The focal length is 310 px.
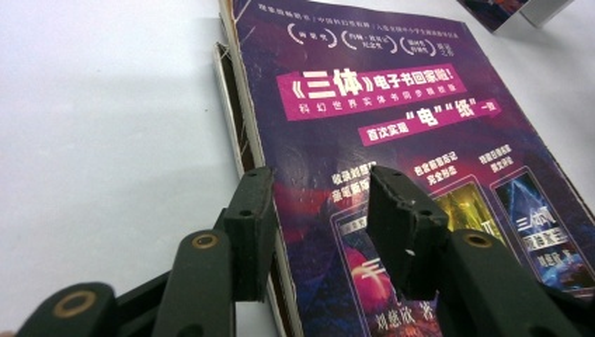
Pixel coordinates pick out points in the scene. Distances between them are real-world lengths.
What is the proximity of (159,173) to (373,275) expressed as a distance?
9.1 centimetres

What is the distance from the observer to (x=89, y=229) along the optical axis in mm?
106

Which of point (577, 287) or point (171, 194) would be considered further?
point (577, 287)

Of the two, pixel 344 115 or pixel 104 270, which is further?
pixel 344 115

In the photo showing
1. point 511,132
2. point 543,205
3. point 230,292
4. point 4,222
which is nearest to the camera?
point 230,292

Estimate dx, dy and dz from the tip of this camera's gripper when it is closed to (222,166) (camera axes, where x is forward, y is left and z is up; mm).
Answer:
(19, 42, 8)

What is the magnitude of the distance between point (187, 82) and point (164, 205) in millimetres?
62

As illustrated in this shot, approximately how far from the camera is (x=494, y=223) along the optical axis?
5.92 inches

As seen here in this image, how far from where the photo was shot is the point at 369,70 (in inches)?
6.72

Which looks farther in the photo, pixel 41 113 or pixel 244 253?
pixel 41 113

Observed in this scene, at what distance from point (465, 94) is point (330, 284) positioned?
15.9 centimetres

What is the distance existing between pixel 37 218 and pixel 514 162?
23.0 centimetres

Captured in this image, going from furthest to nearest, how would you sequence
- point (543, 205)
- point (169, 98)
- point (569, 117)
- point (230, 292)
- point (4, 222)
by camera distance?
point (569, 117), point (543, 205), point (169, 98), point (4, 222), point (230, 292)

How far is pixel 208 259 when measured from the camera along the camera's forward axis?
0.062 meters

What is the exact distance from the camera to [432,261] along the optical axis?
0.235ft

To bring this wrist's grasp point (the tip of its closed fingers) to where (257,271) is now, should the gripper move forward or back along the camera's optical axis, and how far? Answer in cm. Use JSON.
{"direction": "back", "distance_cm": 4.3}

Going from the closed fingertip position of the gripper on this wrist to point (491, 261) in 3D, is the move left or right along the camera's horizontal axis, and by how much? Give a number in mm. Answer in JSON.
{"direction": "right", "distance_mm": 29}

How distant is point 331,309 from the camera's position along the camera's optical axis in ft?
0.303

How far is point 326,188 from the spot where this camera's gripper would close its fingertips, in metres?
0.002

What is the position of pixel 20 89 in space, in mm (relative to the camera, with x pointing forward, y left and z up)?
(118, 108, 31)

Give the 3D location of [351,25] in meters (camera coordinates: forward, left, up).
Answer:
(0.182, -0.032, 0.086)

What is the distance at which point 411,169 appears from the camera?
0.147m

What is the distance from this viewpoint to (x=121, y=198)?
114 mm

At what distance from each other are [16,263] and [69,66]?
8.1 cm

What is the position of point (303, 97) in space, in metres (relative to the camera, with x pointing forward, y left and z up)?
(0.137, -0.003, 0.032)

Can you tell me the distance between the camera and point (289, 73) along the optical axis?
0.142 meters

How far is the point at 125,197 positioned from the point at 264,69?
7.7cm
